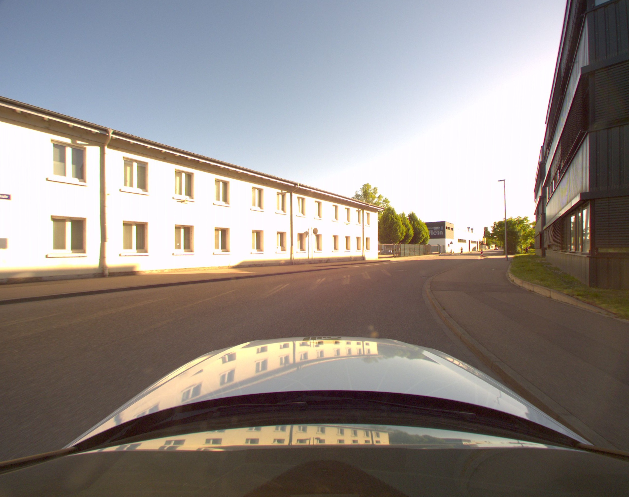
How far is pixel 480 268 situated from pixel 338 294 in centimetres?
1298

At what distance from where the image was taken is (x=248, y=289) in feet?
27.9

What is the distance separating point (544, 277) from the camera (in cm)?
838

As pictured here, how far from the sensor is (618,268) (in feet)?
21.2

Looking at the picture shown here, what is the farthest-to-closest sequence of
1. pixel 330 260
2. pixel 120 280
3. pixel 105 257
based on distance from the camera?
pixel 330 260 → pixel 105 257 → pixel 120 280

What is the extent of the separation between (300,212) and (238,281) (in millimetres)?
10905

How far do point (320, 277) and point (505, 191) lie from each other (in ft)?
83.3

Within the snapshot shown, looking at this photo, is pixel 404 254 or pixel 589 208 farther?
pixel 404 254

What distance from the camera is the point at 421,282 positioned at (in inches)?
428

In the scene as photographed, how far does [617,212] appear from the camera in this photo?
21.1ft

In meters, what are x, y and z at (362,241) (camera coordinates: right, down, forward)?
(5.23, -0.61, 27.98)

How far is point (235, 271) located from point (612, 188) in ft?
49.1

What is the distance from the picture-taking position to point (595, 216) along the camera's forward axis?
262 inches

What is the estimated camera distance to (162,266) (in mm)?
12343

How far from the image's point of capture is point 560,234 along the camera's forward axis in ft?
40.7

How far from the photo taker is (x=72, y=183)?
9.85 m

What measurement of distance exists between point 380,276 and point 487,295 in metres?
6.01

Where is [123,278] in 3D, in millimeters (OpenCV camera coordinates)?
(-8579, 1359, 10318)

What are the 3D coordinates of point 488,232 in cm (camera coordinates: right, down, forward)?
(4105, -355, 5701)

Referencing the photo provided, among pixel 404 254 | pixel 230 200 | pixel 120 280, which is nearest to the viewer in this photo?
pixel 120 280

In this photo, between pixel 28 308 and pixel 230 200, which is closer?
pixel 28 308

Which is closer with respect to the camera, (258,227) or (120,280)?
(120,280)

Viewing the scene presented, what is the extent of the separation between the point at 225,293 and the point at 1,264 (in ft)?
27.7
